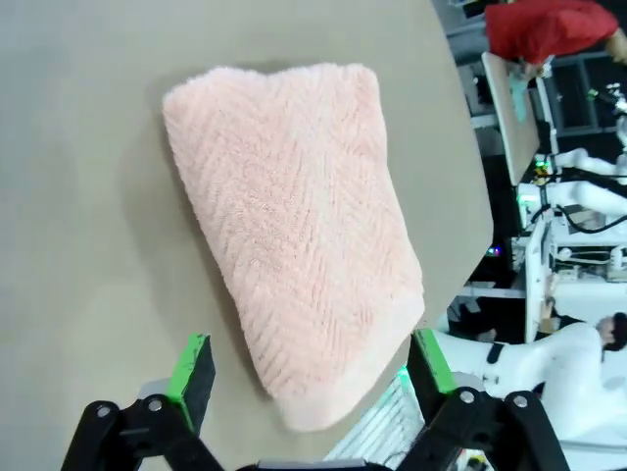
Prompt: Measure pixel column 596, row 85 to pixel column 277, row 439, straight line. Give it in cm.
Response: approximately 412.7 cm

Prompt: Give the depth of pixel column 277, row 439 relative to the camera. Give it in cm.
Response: approximately 28.3 cm

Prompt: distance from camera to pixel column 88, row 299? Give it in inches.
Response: approximately 7.4 in

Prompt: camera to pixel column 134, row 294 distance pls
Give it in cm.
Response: approximately 20.9 cm

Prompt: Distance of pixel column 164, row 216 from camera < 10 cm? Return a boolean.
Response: false

